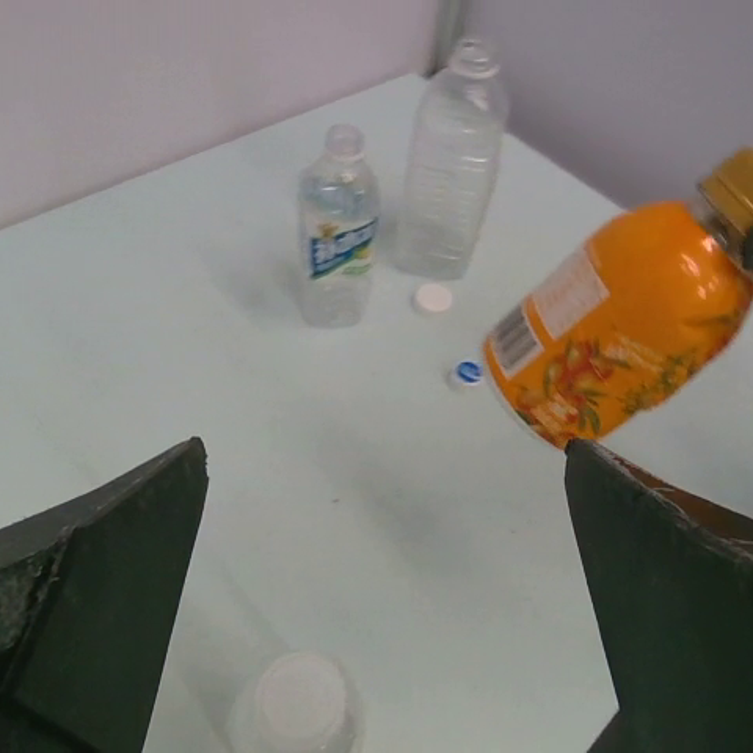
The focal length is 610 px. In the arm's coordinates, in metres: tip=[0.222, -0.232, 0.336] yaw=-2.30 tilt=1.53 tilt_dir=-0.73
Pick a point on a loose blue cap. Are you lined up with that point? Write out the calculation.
Loose blue cap: at (466, 374)
Where the gripper would land if lowered straight down: (338, 703)
Offset right in the image ≈ 0.106 m
Offset up in the image ≈ 0.273 m
Image right, in the arm's axes = (cos(yaw), sin(yaw)) = (cos(-2.30), sin(-2.30)) = (-0.666, -0.746)
Image up, in the arm's axes = (-sin(yaw), cos(yaw)) = (0.746, -0.666)
Move = offset right × image right + offset up × image up = 0.106 × (-0.666, -0.746) + 0.273 × (0.746, -0.666) = (0.133, -0.261) m
New position = tip + move = (0.222, -0.232) + (0.133, -0.261) = (0.355, -0.493) m
Distance to move = √(0.133² + (-0.261)²) = 0.293 m
Lined up (within 0.02 m)? 0.293 ≥ 0.02, so no
